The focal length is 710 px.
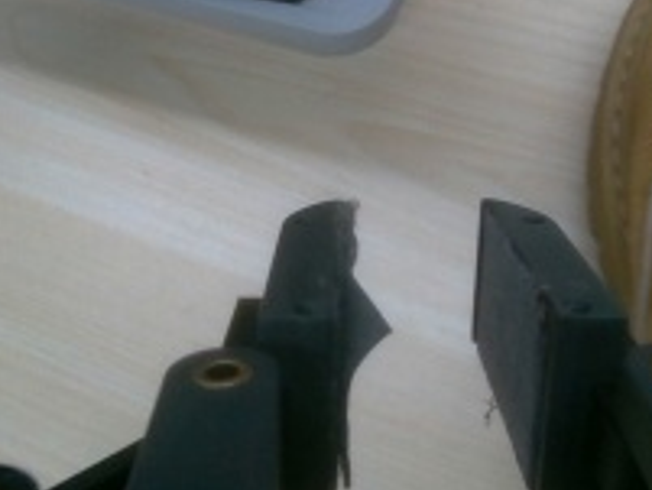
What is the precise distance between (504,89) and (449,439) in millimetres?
124

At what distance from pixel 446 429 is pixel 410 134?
3.99 inches

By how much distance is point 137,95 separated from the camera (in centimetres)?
27.1

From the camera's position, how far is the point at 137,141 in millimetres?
264

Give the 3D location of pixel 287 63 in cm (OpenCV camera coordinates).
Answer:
(-1.5, -6.9, 26.7)

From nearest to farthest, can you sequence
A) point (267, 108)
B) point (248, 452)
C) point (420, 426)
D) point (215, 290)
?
point (248, 452), point (420, 426), point (215, 290), point (267, 108)

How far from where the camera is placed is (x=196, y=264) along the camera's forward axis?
24.3 centimetres

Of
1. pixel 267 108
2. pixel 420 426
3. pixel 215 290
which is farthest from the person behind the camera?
pixel 267 108

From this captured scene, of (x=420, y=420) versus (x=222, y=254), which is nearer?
(x=420, y=420)

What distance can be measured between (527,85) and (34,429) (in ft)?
0.667

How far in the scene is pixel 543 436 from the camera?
0.078 meters

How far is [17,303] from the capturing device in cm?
24.8

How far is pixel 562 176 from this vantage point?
23.6cm

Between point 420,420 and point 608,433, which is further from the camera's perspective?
point 420,420

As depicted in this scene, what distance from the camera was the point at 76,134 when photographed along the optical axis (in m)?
0.268

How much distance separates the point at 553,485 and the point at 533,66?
202 mm

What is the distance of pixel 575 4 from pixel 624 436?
227 millimetres

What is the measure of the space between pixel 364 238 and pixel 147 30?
0.126 meters

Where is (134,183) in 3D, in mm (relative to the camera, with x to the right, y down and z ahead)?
(-69, -23, 258)

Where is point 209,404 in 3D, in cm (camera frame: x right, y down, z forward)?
(-1.1, 1.5, 6.7)

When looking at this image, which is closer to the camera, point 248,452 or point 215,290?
point 248,452

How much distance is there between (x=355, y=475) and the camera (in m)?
0.213

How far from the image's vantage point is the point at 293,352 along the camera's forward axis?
0.249ft
